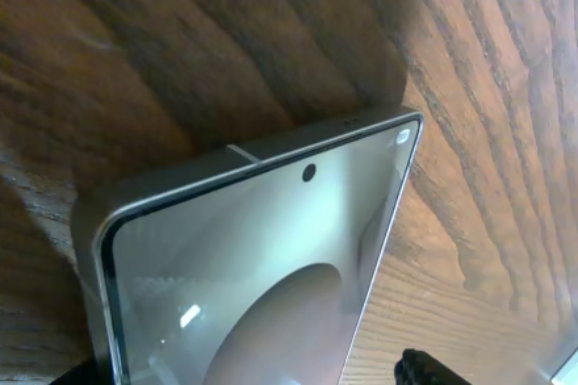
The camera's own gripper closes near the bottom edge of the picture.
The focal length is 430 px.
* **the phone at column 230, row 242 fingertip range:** 35 millimeters
